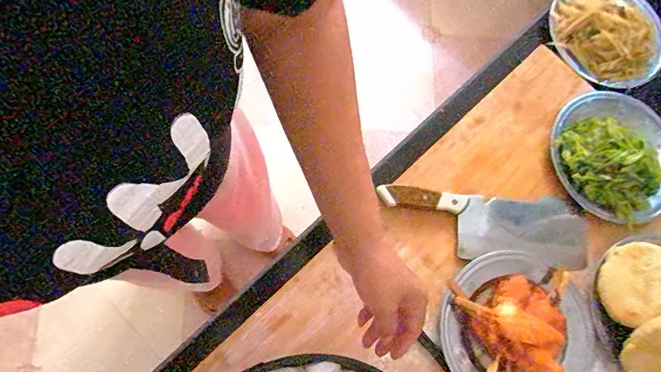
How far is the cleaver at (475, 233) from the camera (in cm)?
56.0
